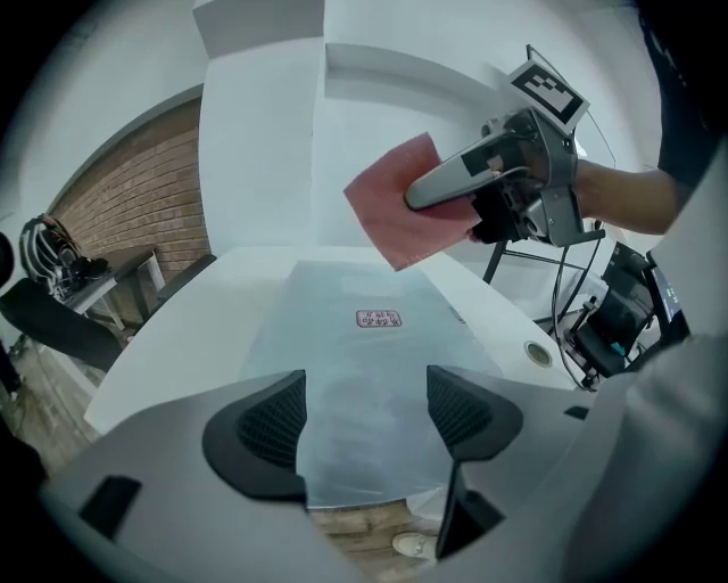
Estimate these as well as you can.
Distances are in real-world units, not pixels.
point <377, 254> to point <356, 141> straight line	0.485 m
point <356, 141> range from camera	0.559 m
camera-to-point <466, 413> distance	0.053 m
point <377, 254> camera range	0.534 m
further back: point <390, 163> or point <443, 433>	point <390, 163>
